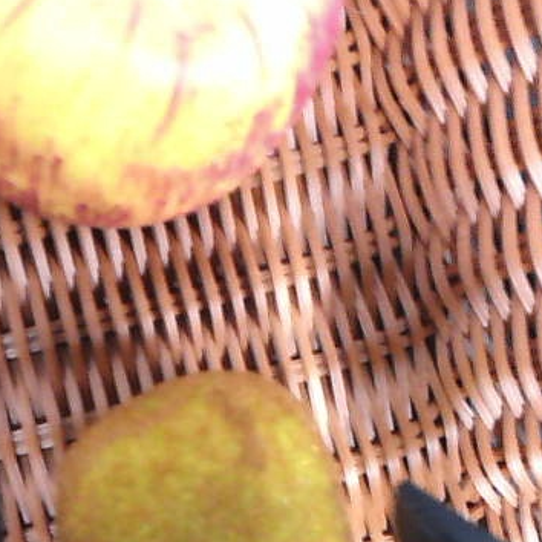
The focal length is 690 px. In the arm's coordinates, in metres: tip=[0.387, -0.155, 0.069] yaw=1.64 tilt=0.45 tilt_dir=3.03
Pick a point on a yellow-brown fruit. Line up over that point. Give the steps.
Yellow-brown fruit: pixel (213, 535)
Spot straight below the gripper: (205, 504)
Offset right in the picture ≈ -0.001 m
Offset up in the picture ≈ -0.002 m
Picture right, in the arm's axes = (cos(yaw), sin(yaw)) = (cos(1.64), sin(1.64)) = (-0.069, 0.998)
Picture up, in the arm's axes = (-sin(yaw), cos(yaw)) = (-0.998, -0.069)
Move = offset right * picture right + offset up * picture up = -0.001 * (-0.069, 0.998) + (-0.002) * (-0.998, -0.069) = (0.002, -0.001) m
Goal = tip + move = (0.387, -0.155) + (0.002, -0.001) = (0.389, -0.156) m
Length of the move = sqrt(0.002^2 + (-0.001)^2) = 0.002 m
Already lined up (within 0.02 m)? 0.002 < 0.02, so yes
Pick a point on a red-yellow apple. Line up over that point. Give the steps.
Red-yellow apple: pixel (114, 77)
Spot straight below the gripper: (205, 504)
Offset right in the picture ≈ -0.015 m
Offset up in the picture ≈ 0.060 m
Picture right, in the arm's axes = (cos(yaw), sin(yaw)) = (cos(1.64), sin(1.64)) = (-0.069, 0.998)
Picture up, in the arm's axes = (-sin(yaw), cos(yaw)) = (-0.998, -0.069)
Move = offset right * picture right + offset up * picture up = -0.015 * (-0.069, 0.998) + 0.060 * (-0.998, -0.069) = (-0.059, -0.019) m
Goal = tip + move = (0.387, -0.155) + (-0.059, -0.019) = (0.328, -0.174) m
Length of the move = sqrt((-0.059)^2 + (-0.019)^2) = 0.062 m
Already lined up (within 0.02 m)? 0.062 >= 0.02, so no
